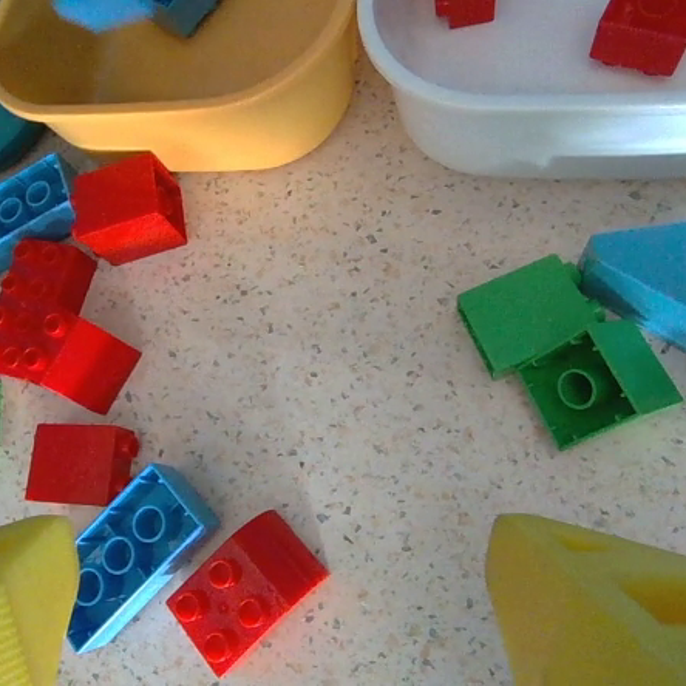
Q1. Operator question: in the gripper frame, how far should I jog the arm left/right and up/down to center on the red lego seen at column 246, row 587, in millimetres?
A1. Shift 10 mm left and 100 mm down.

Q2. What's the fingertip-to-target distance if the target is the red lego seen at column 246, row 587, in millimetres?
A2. roughly 126 mm

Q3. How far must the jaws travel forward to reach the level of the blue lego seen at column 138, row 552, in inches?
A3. Looks like 3.5 in.

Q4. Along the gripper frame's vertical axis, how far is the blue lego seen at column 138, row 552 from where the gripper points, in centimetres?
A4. Go 9.9 cm down.

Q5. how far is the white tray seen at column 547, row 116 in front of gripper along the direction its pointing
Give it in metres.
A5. Something like 0.125 m.

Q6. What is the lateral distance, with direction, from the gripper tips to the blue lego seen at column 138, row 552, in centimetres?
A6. Looks like 5.0 cm left.

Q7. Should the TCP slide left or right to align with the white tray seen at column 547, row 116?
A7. My answer: right.

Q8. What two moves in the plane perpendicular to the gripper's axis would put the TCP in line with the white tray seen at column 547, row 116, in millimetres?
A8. Shift 83 mm right and 47 mm up.

